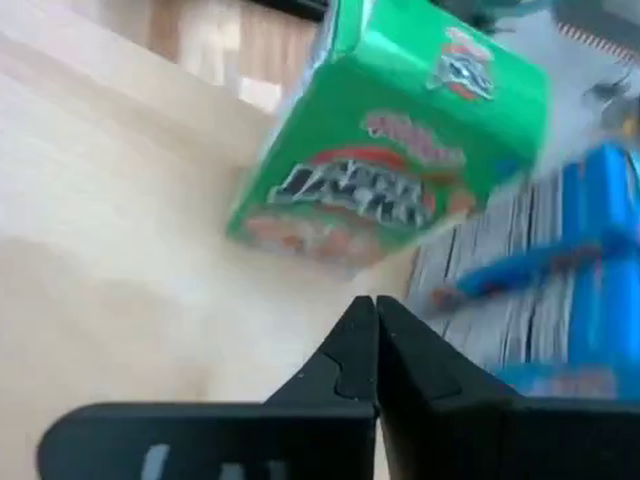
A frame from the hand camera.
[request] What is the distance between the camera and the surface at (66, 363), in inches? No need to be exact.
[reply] 6 inches.
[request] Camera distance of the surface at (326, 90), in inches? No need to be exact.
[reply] 5 inches.
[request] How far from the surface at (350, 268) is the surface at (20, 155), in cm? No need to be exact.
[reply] 15 centimetres.
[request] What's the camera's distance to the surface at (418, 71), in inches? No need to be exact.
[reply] 5 inches.
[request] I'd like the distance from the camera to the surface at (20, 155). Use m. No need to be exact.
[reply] 0.17 metres.
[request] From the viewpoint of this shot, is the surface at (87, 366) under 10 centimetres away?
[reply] No.
